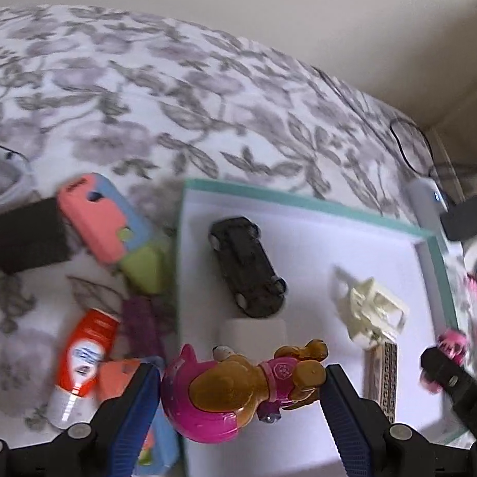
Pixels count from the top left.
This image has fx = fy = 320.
Q: If objects are stored in an array ordered by image column, with index 0 at the left, which gets the last index: the patterned strip near (387, 376) or the white block near (254, 335)?
A: the patterned strip
Q: If the robot turned its wrist camera as little as possible so that the black box near (27, 234) just slipped out of view, would it turn left or right?
A: right
Q: Suppose the picture is reflected across a vertical line. Would the black toy car near (249, 266) then sit to the right or left of the patterned strip near (387, 376)?
A: right
